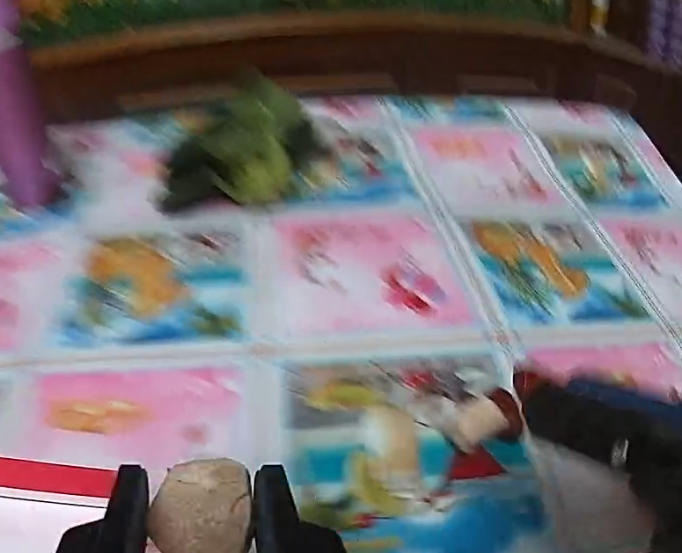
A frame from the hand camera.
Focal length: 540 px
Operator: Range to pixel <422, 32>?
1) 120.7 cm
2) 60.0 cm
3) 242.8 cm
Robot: 1) 120.7 cm
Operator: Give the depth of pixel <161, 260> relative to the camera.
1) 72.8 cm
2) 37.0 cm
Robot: 2) 37.0 cm
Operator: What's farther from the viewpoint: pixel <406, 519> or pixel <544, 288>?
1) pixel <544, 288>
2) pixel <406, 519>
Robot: 1) pixel <544, 288>
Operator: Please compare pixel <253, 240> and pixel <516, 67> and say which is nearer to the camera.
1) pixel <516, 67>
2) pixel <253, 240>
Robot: 2) pixel <253, 240>
